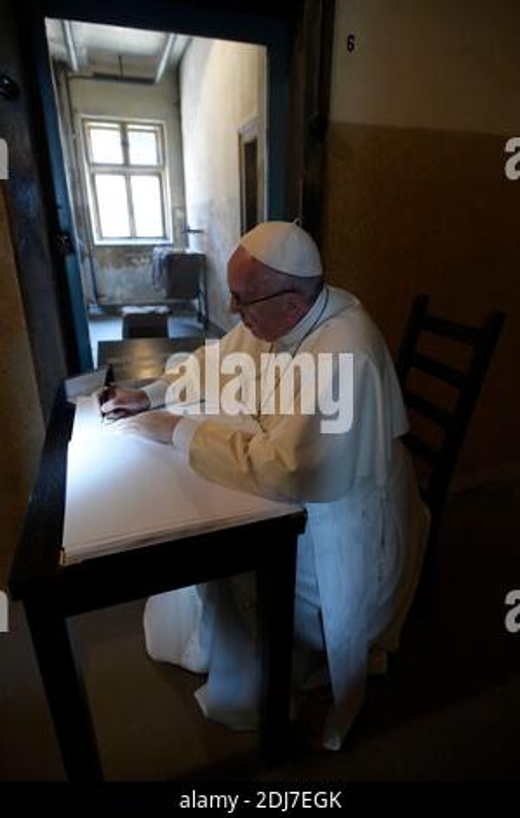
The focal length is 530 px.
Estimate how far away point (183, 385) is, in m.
1.631
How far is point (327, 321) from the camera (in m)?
1.357
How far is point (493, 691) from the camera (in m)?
1.688
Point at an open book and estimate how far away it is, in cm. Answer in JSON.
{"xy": [141, 491], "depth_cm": 112.2}
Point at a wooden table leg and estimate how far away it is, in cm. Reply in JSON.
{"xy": [277, 648], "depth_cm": 128.8}
